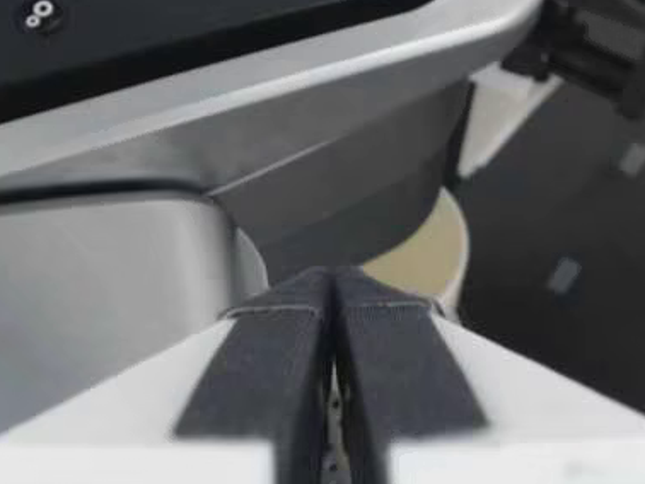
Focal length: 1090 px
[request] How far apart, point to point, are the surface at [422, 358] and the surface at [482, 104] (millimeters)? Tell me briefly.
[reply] 434mm
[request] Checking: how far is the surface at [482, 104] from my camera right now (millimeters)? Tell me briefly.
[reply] Maybe 510mm.
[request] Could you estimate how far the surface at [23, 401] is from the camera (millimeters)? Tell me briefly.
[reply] Roughly 215mm from the viewpoint.
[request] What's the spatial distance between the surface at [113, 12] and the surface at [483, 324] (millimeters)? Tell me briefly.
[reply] 326mm
